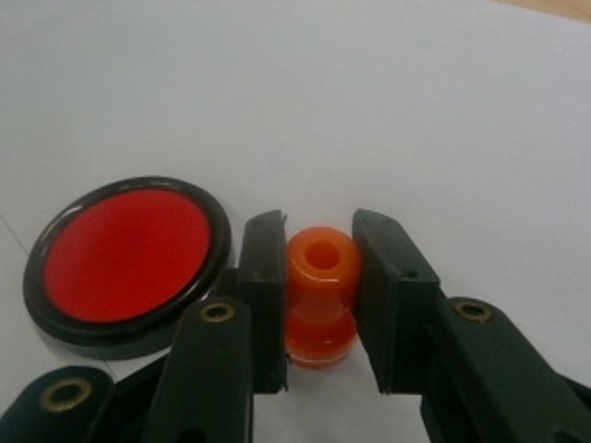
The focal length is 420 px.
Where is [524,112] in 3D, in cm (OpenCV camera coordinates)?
(10.4, -5.0, 19.3)

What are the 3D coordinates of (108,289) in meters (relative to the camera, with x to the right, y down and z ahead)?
(-0.058, 0.021, 0.128)

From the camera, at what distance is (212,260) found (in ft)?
0.433

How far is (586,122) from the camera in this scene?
18.6 centimetres

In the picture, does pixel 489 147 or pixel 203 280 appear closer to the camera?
pixel 203 280

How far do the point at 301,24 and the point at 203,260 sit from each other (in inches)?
7.77

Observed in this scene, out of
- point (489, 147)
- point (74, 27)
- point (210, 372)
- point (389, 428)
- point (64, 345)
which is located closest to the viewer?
point (210, 372)

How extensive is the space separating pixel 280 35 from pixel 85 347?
21.4 centimetres

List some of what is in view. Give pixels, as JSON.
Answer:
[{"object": "orange stamp", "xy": [318, 297]}]

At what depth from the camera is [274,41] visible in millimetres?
255

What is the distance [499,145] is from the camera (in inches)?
7.07

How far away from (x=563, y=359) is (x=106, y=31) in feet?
1.015

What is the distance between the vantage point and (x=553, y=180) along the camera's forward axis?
164mm

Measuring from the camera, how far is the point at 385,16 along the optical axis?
0.268 meters

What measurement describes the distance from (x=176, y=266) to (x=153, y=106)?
118mm

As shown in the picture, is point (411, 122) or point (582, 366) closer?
point (582, 366)

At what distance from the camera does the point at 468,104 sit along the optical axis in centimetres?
20.0

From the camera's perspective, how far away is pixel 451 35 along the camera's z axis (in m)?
0.246
